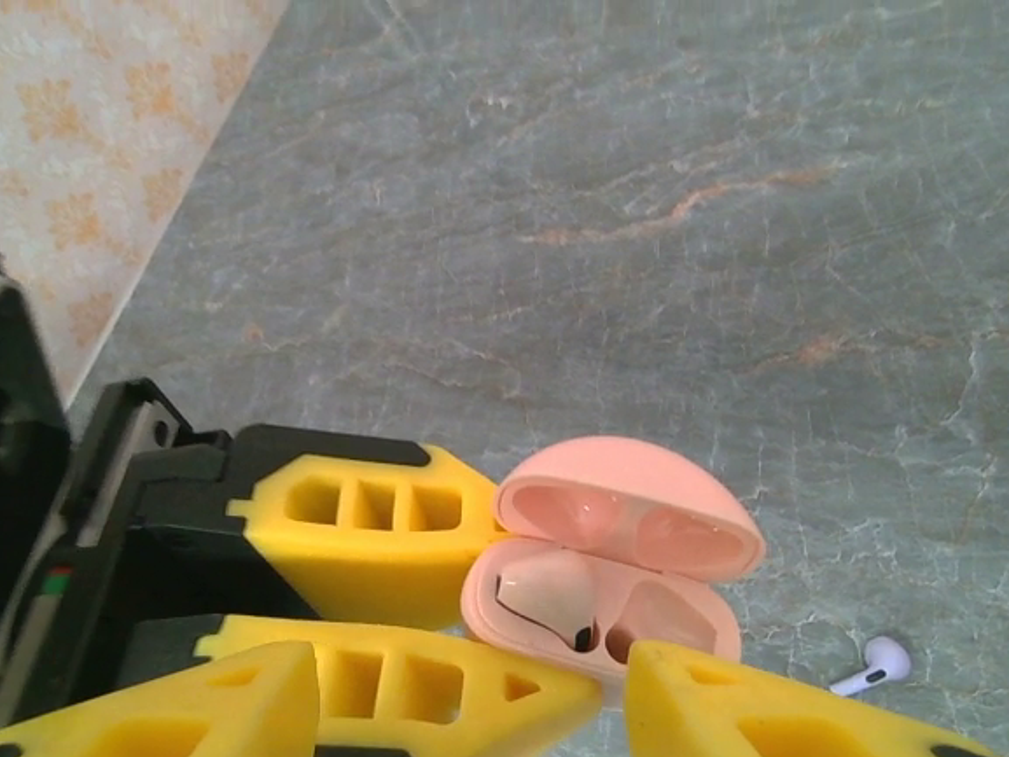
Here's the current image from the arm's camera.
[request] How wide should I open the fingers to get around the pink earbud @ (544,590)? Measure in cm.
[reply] 1.7
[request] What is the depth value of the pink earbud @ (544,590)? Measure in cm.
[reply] 11.7
